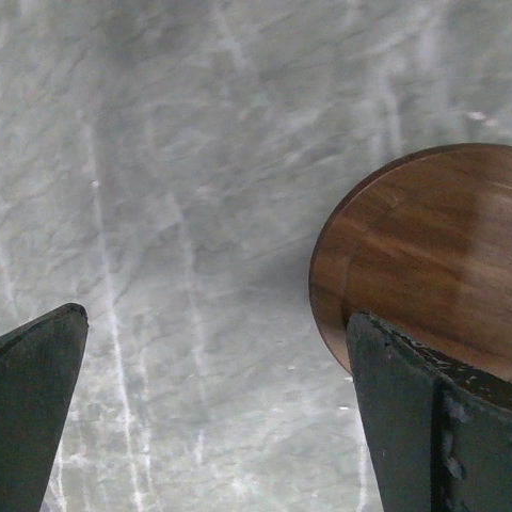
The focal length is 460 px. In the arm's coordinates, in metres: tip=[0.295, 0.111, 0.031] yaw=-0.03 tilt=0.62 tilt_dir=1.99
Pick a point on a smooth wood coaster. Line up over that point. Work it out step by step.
Smooth wood coaster: pixel (474, 245)
Where the gripper would land: (234, 287)
Gap right in the image ≈ 0.075 m
Gap up in the image ≈ 0.025 m
Image right, in the arm's axes = (cos(yaw), sin(yaw)) = (cos(-0.03), sin(-0.03)) = (1.000, -0.030)
Image up, in the arm's axes = (-sin(yaw), cos(yaw)) = (0.030, 1.000)
Move = gap right * image right + gap up * image up = 0.075 * (1.000, -0.030) + 0.025 * (0.030, 1.000) = (0.076, 0.023) m
New position = tip + move = (0.295, 0.111) + (0.076, 0.023) = (0.371, 0.134) m
Distance to move = sqrt(0.076^2 + 0.023^2) = 0.079 m
Lined up before moving (within 0.02 m)? 0.079 >= 0.02, so no
